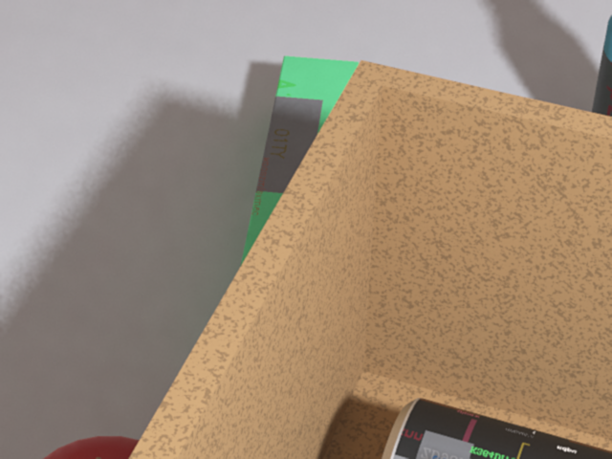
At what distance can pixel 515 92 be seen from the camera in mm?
905

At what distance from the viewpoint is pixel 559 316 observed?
0.666 metres

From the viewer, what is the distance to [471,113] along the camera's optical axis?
61.4cm

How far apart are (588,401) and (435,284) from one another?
3.47 inches

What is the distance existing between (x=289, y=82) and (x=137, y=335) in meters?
0.177

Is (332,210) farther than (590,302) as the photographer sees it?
No

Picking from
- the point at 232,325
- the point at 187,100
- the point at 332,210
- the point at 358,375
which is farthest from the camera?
the point at 187,100

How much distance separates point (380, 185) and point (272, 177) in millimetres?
139

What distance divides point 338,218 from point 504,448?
112 millimetres

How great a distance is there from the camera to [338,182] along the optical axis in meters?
0.588

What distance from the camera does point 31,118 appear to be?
876 mm

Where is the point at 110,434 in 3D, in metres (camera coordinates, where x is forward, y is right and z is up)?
(0.703, -0.089, -0.093)

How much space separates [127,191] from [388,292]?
0.197 metres

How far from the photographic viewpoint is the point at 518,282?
66.2cm

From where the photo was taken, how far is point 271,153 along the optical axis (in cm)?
79.9

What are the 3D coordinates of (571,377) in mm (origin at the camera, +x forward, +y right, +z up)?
(687, 118, -66)

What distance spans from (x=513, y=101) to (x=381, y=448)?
17.7 centimetres

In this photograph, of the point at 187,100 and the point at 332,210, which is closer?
the point at 332,210

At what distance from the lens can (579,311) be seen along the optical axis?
2.167ft

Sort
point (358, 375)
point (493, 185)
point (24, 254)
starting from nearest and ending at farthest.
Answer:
1. point (493, 185)
2. point (358, 375)
3. point (24, 254)

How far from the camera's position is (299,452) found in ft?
2.105

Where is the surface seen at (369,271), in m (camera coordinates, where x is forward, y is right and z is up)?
(0.687, 0.028, -0.018)
